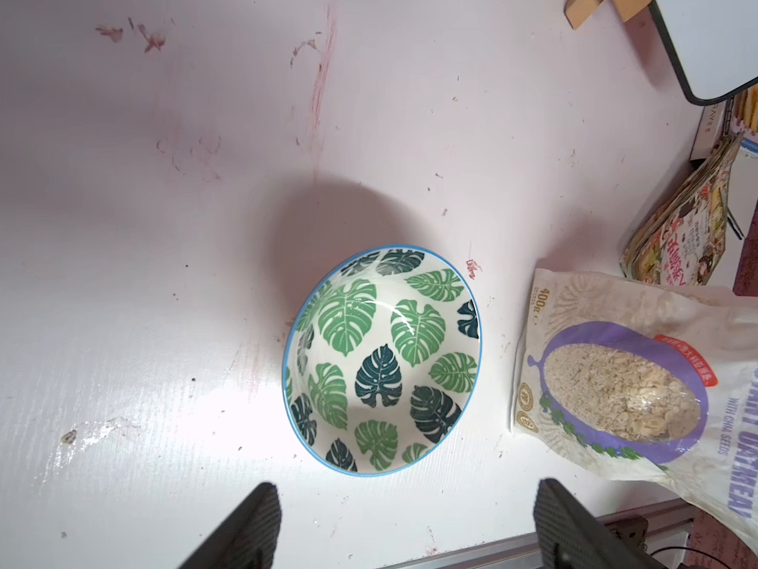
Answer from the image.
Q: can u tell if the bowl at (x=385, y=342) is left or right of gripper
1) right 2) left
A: 2) left
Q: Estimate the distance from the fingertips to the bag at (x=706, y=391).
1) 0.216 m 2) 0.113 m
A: 1) 0.216 m
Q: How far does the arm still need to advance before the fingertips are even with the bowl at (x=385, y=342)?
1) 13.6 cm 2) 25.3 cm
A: 1) 13.6 cm
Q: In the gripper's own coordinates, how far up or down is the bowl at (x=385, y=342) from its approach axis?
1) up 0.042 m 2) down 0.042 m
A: 2) down 0.042 m
